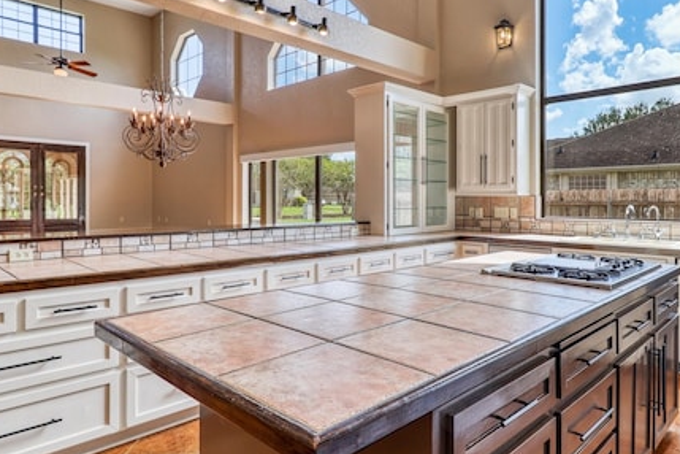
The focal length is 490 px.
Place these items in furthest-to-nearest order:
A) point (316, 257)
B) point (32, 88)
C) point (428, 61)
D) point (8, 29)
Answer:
point (8, 29) > point (32, 88) > point (428, 61) > point (316, 257)

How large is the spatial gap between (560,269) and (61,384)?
2242mm

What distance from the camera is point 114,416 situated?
2374 millimetres

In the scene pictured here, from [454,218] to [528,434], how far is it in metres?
4.12

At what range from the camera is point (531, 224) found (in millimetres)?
4697

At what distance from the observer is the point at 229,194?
8381 millimetres

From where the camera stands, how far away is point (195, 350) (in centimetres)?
111

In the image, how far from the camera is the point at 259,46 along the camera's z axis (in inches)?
302

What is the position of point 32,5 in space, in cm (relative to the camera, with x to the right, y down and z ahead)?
(-578, -416, 895)

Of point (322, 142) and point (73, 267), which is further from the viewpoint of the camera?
point (322, 142)

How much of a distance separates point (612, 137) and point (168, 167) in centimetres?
834

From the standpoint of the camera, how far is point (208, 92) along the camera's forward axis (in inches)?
346

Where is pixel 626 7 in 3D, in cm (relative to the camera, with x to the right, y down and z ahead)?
(247, -189, 418)

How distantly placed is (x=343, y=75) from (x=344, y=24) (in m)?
2.03

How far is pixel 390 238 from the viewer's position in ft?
13.9

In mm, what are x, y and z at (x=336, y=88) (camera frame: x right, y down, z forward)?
(-43, -1848, 6429)

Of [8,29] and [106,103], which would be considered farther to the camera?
[8,29]

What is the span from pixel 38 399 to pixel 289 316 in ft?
4.78

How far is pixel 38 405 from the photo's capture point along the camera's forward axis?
2.15 meters

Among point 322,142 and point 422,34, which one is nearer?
point 422,34

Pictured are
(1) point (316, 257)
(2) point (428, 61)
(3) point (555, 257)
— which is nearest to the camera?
(3) point (555, 257)

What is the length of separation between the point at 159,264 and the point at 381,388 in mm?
1981

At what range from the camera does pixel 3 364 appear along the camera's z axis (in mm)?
2047
